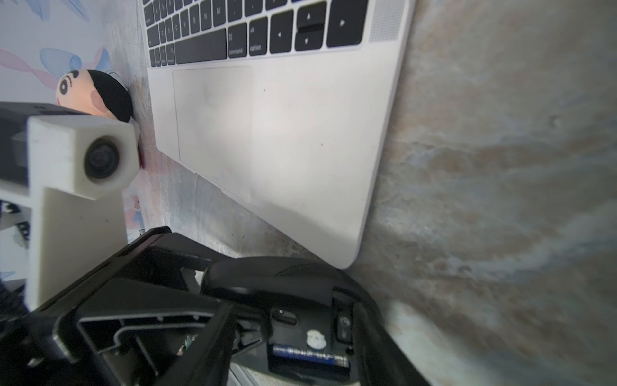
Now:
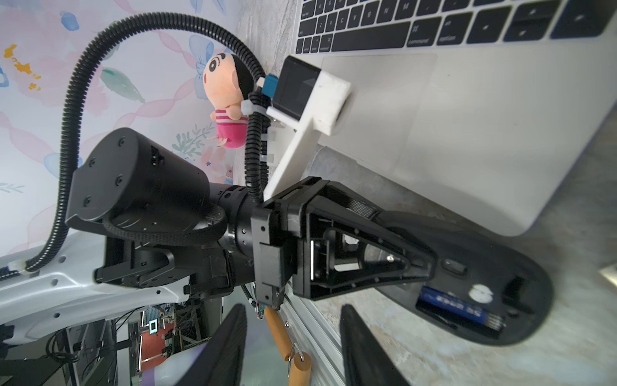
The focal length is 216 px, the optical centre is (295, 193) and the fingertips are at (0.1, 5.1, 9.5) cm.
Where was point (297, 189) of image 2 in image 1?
[99, 270]
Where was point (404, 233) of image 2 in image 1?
[228, 293]
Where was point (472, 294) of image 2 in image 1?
[309, 342]
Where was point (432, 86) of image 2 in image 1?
[256, 103]
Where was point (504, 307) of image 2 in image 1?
[341, 347]
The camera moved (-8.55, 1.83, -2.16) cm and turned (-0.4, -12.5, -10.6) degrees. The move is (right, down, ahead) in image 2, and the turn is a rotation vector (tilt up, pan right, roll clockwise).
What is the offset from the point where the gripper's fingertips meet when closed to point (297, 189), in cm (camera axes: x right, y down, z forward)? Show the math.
Match in image 1: (99, 270)
Lens distortion: small
Corrected for the turn = (99, 270) rotated by (0.4, 12.5, 10.6) degrees = (163, 229)
Shift in x = 163 − 297 = -134 px
Pixels from centre = 163 − 295 = -132 px
Depth = (focal length × move right − pixels from centre × move ahead) / shift = (216 × (-8.55) − (-132) × (-2.16)) / (-134) = (-1846.8 − 285.12) / (-134) = -2131.92 / (-134) = 15.9 cm
Right of the camera = (x − centre x) × depth / focal length = (297 − 295) × 15.9 / 216 = 0.1 cm
Down from the camera = (y − centre y) × depth / focal length = (189 − 193) × 15.9 / 216 = -0.3 cm
From the fingertips = (right, down, depth) − fingertips = (0.1, -0.3, 15.9) − (0.1, 5.1, 9.5) = (0.0, -5.4, 6.4) cm
Between the fingers? no
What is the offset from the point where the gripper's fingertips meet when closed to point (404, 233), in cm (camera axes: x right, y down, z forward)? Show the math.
Match in image 1: (228, 293)
Lens distortion: small
Corrected for the turn = (228, 293) rotated by (0.4, 12.5, 10.6) degrees = (261, 277)
Shift in x = 261 − 404 = -143 px
Pixels from centre = 261 − 295 = -34 px
Depth = (focal length × move right − pixels from centre × move ahead) / shift = (216 × (-8.55) − (-34) × (-2.16)) / (-143) = (-1846.8 − 73.44) / (-143) = -1920.24 / (-143) = 13.4 cm
Right of the camera ≈ 6.8 cm
Down from the camera ≈ 2.3 cm
From the fingertips = (right, down, depth) − fingertips = (6.8, 2.3, 13.4) − (0.1, 5.1, 9.5) = (6.7, -2.8, 3.9) cm
Between the fingers? no
